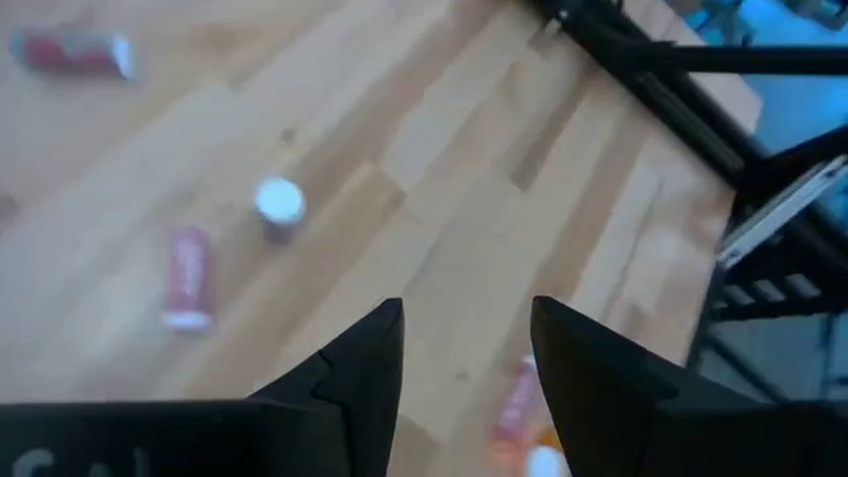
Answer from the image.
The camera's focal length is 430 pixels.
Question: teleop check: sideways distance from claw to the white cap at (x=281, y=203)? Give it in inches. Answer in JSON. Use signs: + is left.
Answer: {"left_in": 3.9}

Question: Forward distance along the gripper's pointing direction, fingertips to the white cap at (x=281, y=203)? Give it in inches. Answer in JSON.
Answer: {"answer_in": 6.1}

